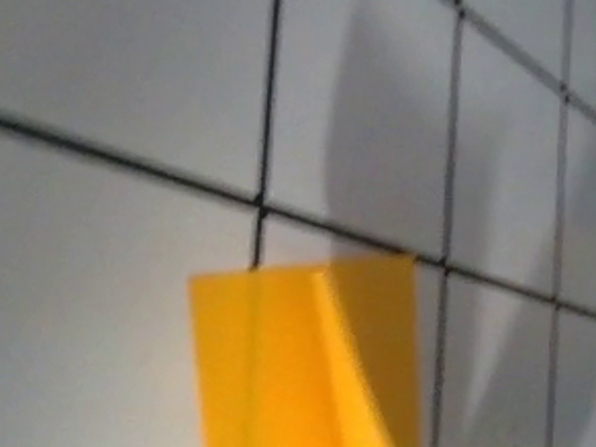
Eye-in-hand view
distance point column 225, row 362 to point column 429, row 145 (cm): 12.7
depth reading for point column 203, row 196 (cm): 21.1
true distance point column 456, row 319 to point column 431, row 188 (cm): 5.0
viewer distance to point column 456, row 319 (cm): 30.4
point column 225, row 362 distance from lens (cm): 21.1
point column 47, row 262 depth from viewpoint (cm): 17.4
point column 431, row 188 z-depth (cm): 29.6
